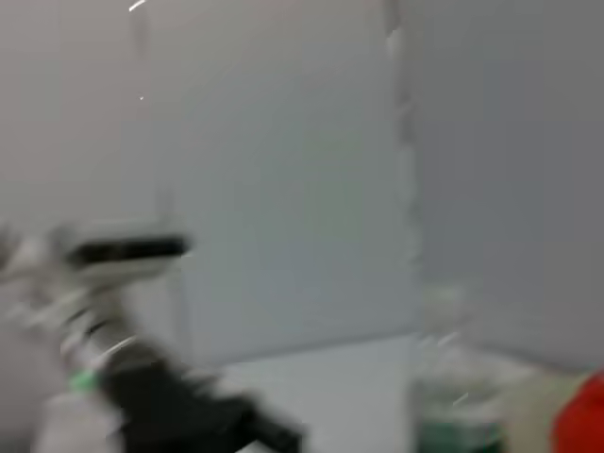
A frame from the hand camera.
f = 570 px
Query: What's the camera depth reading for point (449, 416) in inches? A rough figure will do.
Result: 14 in
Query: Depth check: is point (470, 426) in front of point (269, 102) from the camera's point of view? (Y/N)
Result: Y
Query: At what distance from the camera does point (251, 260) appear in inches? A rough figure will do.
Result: 34 in
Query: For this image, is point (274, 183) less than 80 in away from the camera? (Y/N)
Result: Y
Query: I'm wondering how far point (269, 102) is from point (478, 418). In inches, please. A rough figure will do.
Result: 24 in
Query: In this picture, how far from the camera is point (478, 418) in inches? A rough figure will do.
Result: 14 in
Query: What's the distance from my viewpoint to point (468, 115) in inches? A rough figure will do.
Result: 31 in
